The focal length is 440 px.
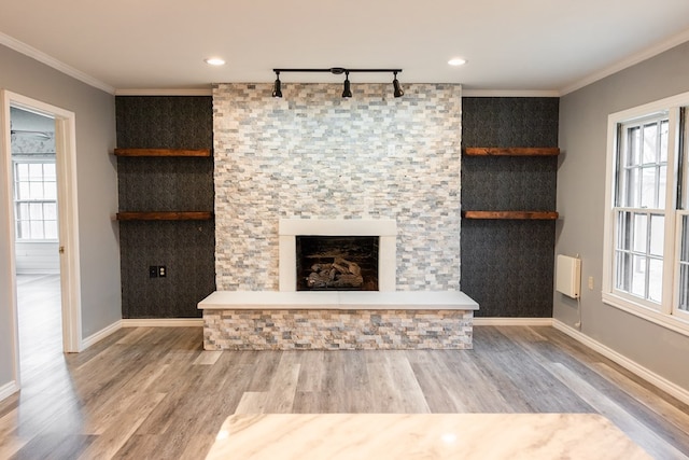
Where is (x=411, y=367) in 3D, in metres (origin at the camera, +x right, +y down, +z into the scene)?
(0.53, 1.08, 3.43)

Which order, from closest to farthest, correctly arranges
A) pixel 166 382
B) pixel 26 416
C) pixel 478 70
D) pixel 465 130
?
1. pixel 26 416
2. pixel 166 382
3. pixel 478 70
4. pixel 465 130

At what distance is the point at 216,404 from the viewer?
2.83 m

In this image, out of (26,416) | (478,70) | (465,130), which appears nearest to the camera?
(26,416)

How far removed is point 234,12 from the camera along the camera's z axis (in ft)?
8.29

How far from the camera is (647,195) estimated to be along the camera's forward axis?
11.0 ft

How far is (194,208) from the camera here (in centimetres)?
449

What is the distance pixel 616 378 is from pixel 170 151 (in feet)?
14.0

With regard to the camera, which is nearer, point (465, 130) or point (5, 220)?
point (5, 220)

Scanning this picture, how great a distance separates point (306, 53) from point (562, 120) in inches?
108

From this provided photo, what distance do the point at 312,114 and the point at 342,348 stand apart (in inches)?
86.6

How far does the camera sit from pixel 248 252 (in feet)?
14.1

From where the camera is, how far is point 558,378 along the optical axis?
3217mm

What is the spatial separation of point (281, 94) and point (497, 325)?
10.4 feet

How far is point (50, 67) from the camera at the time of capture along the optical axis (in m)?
3.43

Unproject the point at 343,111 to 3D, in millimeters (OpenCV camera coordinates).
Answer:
(-5, -1141, 4207)

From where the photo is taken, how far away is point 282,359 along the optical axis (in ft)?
11.9

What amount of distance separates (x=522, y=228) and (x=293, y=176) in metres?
2.42

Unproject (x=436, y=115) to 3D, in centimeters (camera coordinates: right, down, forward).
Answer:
(89, -111, 423)

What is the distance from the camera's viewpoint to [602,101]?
147 inches

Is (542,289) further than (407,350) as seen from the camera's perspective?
Yes

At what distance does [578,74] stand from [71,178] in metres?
4.50

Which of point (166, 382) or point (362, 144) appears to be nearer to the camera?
point (166, 382)
